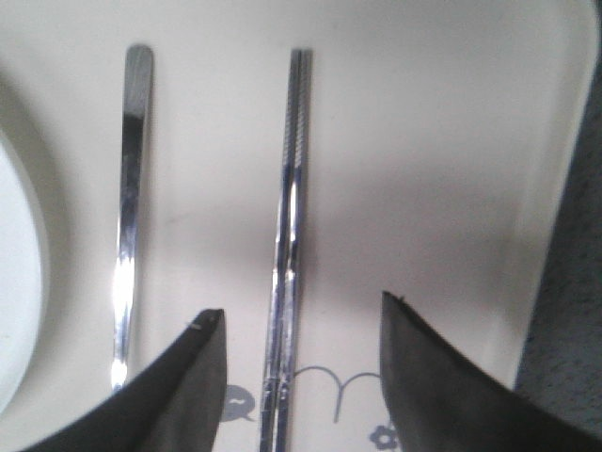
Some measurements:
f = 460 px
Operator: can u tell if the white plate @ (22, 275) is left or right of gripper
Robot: Left.
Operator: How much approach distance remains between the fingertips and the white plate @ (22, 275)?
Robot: 2.2 in.
